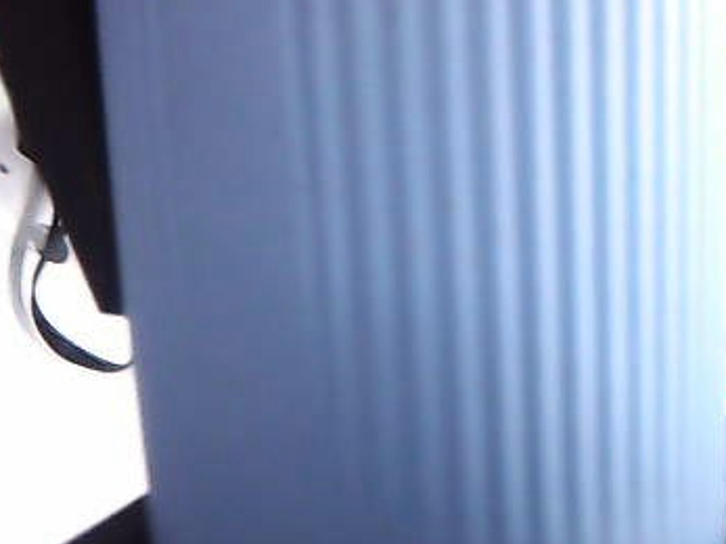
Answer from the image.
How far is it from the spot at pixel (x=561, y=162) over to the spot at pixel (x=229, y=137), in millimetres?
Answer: about 26 millimetres
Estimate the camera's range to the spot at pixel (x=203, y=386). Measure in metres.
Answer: about 0.082 metres
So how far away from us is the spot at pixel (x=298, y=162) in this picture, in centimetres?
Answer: about 7.4 centimetres
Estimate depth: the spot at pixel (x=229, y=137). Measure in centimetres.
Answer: about 7.6 centimetres
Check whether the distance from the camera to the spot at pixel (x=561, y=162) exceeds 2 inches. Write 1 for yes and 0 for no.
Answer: 1
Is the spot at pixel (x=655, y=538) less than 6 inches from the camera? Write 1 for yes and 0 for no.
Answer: 1
